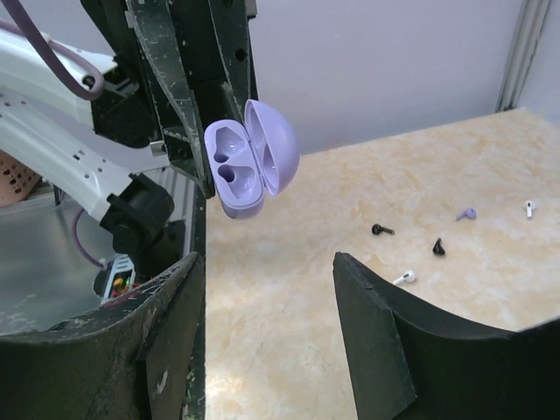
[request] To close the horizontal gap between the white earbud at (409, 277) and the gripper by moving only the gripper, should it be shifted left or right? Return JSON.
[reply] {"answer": "right"}
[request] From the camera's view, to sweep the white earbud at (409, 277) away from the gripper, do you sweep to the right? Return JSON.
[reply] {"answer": "yes"}
